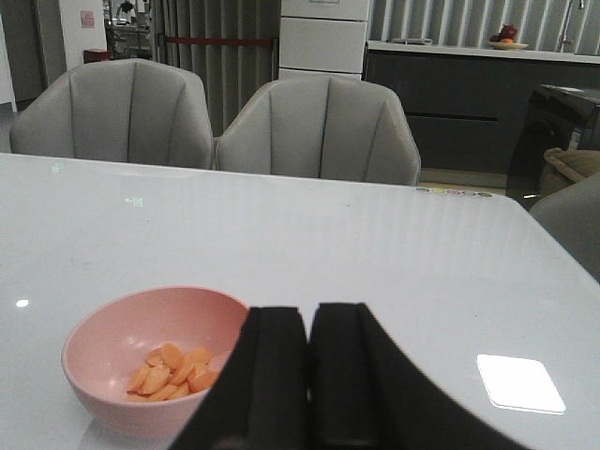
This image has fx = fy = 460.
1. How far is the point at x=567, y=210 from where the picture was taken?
approximately 72.0 centimetres
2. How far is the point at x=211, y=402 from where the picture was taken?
approximately 7.6 centimetres
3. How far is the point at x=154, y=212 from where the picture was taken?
approximately 69.3 centimetres
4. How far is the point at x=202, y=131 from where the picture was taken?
approximately 109.3 centimetres
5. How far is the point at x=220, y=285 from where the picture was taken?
approximately 51.2 centimetres
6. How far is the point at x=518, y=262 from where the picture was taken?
approximately 60.5 centimetres
